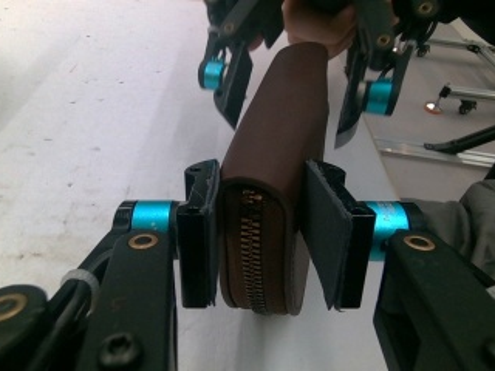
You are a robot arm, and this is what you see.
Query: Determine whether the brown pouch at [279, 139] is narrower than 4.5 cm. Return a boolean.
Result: True
